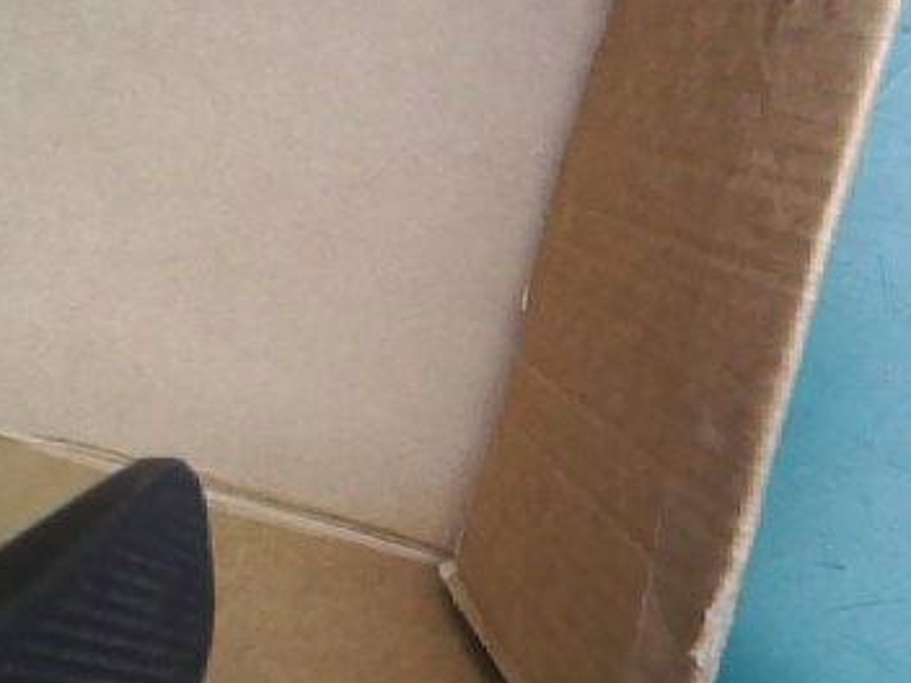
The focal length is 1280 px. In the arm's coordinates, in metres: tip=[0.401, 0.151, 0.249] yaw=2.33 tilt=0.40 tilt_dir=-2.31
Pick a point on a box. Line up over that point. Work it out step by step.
Box: pixel (348, 104)
Spot straight below the gripper: (672, 388)
Error right in the image ≈ -0.075 m
Error up in the image ≈ 0.063 m
Image right, in the arm's axes = (cos(yaw), sin(yaw)) = (cos(2.33), sin(2.33)) = (-0.688, 0.725)
Image up, in the arm's axes = (-sin(yaw), cos(yaw)) = (-0.725, -0.688)
Move = error right × image right + error up × image up = -0.075 × (-0.688, 0.725) + 0.063 × (-0.725, -0.688) = (0.006, -0.098) m
Goal = tip + move = (0.401, 0.151) + (0.006, -0.098) = (0.407, 0.053) m
Distance to move = √(0.006² + (-0.098)²) = 0.098 m
Lined up already (within 0.02 m)? 0.098 ≥ 0.02, so no
